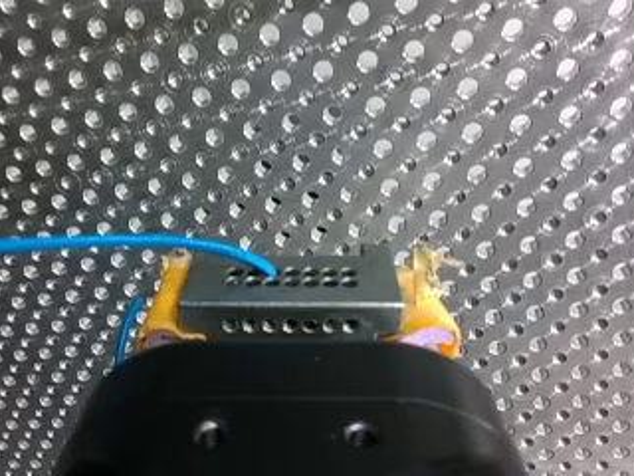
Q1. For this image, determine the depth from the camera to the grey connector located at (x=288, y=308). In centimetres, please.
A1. approx. 11 cm

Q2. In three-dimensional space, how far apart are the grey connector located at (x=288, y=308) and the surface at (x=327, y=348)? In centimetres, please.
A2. approx. 3 cm

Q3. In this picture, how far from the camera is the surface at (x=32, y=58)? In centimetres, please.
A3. approx. 29 cm

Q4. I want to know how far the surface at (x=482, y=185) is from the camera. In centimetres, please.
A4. approx. 28 cm

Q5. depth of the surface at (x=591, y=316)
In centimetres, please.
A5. approx. 31 cm

